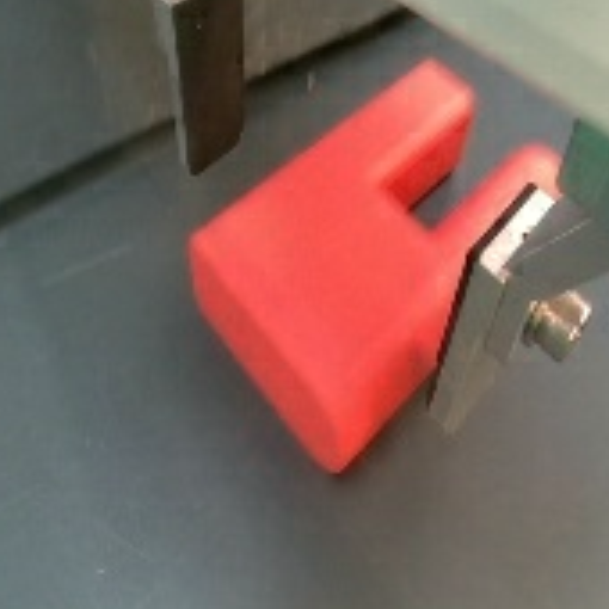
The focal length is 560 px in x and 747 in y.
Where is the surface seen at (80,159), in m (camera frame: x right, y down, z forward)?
(-0.075, -0.037, 0.189)

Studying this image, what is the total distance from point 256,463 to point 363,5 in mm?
157

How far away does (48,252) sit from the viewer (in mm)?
180

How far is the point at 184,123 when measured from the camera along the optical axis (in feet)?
0.521

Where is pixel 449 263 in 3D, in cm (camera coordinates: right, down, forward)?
(3.9, -0.8, 15.3)

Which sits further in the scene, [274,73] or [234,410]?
[274,73]

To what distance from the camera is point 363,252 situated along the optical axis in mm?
154

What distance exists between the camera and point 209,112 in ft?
0.531

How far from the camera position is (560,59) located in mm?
67

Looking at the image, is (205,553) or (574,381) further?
(574,381)

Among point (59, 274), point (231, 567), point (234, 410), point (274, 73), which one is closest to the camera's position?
point (231, 567)

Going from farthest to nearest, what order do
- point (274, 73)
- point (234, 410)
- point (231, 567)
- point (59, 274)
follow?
point (274, 73)
point (59, 274)
point (234, 410)
point (231, 567)

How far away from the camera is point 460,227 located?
16.1cm

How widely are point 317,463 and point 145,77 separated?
11.9 centimetres

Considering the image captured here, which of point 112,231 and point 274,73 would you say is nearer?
point 112,231

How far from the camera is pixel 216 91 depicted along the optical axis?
0.525 ft

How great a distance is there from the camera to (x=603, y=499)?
0.484 feet

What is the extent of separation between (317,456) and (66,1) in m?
0.138

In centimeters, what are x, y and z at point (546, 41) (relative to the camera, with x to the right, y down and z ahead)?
(2.8, -2.3, 6.7)

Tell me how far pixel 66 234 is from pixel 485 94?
0.541 ft

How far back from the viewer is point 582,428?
0.159m

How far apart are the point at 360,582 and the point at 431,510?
2.4 cm

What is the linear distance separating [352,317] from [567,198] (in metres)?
0.056
